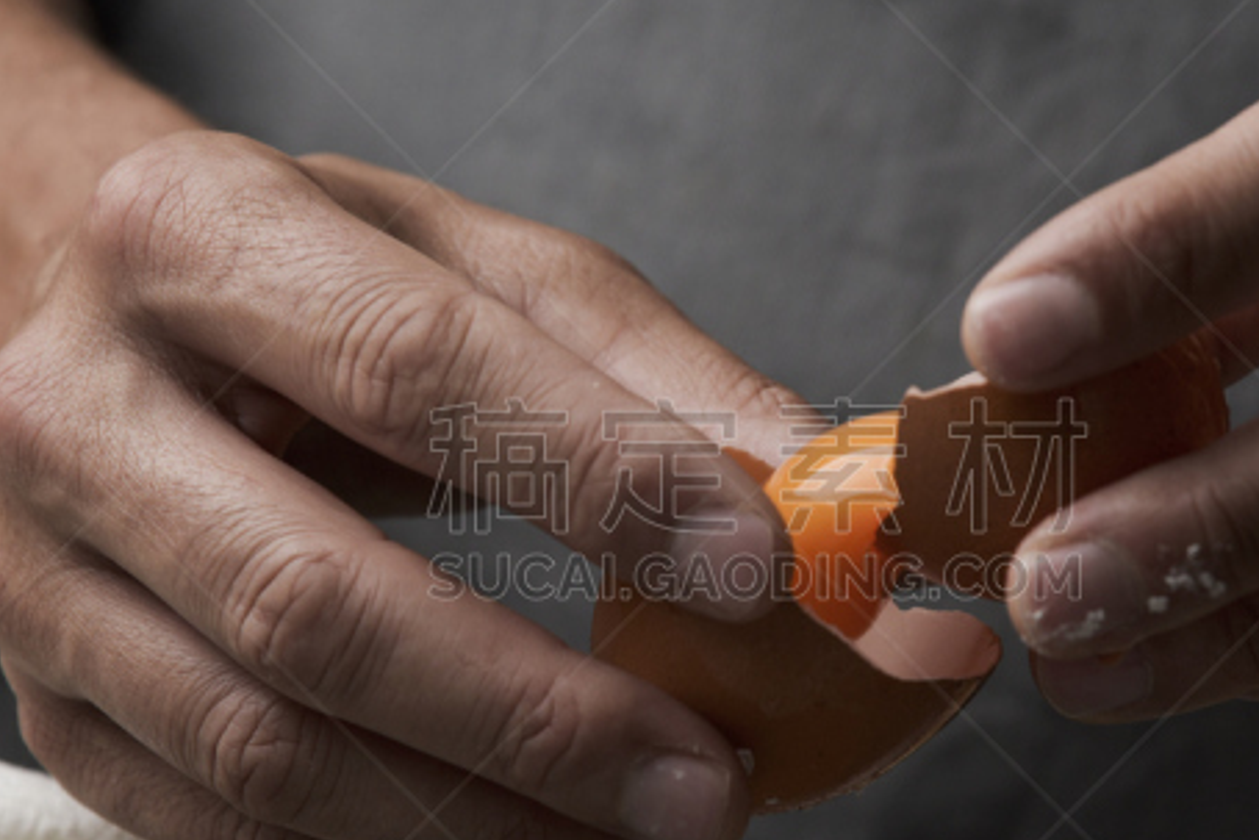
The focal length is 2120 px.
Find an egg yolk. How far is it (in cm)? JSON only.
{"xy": [841, 519], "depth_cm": 25.2}
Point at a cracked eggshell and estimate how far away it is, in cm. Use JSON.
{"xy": [1038, 456], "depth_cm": 24.0}
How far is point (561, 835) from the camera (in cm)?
25.9
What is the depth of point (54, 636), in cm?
26.6
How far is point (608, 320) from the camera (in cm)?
27.5
